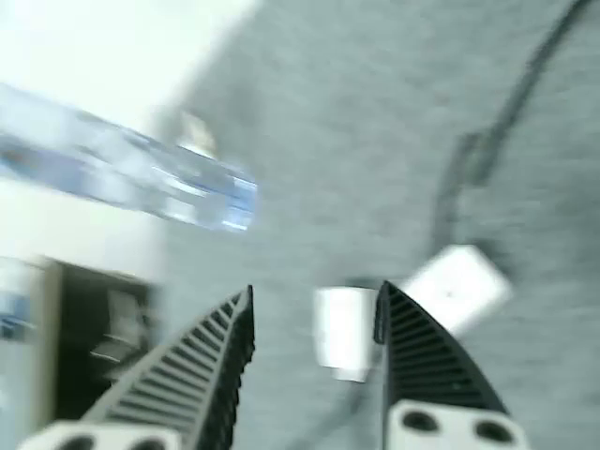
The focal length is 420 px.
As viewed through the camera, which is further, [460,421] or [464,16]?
[464,16]

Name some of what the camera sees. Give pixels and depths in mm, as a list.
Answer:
- blurred white block [342, 332]: 263 mm

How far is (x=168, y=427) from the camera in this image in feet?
0.253

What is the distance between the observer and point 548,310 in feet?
0.634

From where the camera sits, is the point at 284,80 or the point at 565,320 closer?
the point at 565,320

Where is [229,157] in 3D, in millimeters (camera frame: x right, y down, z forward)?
(-68, -68, 417)

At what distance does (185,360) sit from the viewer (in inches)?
3.73

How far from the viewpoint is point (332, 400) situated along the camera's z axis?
283 mm

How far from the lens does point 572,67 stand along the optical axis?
0.656 ft

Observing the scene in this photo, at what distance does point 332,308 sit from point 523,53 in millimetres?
179

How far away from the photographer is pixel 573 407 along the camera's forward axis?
18.1 centimetres

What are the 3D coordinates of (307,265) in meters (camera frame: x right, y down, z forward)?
(0.008, 0.029, 0.313)

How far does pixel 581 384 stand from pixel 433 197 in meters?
0.114

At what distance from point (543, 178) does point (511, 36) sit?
0.267 feet

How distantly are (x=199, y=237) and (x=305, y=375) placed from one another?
7.74 inches

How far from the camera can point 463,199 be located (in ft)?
0.756

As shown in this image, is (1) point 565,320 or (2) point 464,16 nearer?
(1) point 565,320

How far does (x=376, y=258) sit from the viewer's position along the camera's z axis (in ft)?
0.875
